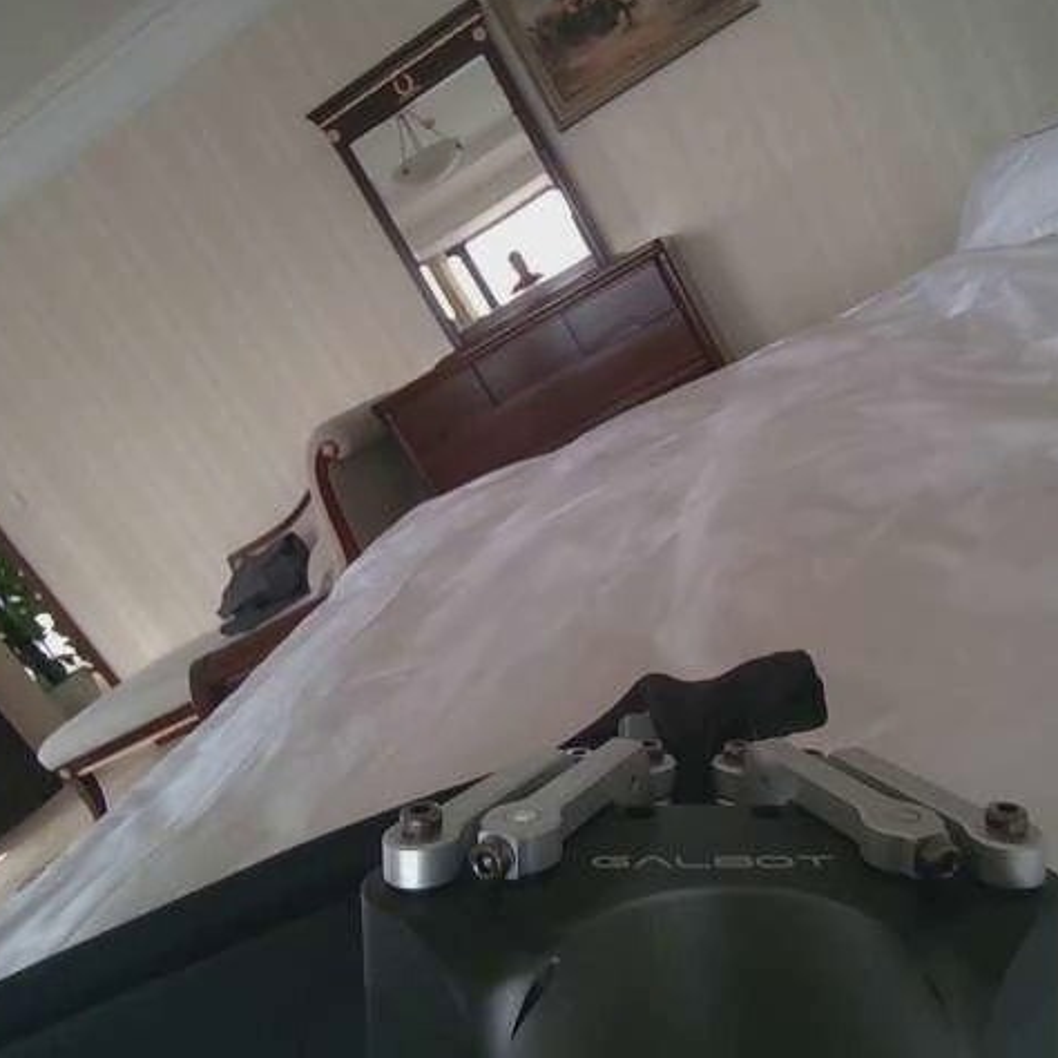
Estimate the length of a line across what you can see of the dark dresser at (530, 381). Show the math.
Real size ≈ 111.2 cm
Edge pixels: (402, 446), (691, 302)
Apparent size = √((691 - 402)² + (446 - 302)²) = 323 px
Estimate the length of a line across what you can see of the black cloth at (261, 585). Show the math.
Real size ≈ 39.5 cm
Edge pixels: (220, 611), (309, 555)
Apparent size = √((309 - 220)² + (611 - 555)²) = 105 px
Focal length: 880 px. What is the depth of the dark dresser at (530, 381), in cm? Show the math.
Depth = focal length × real size / apparent size = 880 × 111.2 / 323 = 303.0 cm
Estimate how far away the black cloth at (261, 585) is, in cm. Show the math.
Depth = focal length × real size / apparent size = 880 × 39.5 / 105 = 331.0 cm
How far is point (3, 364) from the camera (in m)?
3.62
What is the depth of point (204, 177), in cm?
328.6
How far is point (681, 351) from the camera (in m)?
2.85
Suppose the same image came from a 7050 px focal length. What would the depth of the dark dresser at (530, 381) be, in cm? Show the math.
Depth = focal length × real size / apparent size = 7050 × 111.2 / 323 = 2427.1 cm
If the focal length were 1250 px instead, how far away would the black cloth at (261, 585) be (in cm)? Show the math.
Depth = focal length × real size / apparent size = 1250 × 39.5 / 105 = 470.2 cm
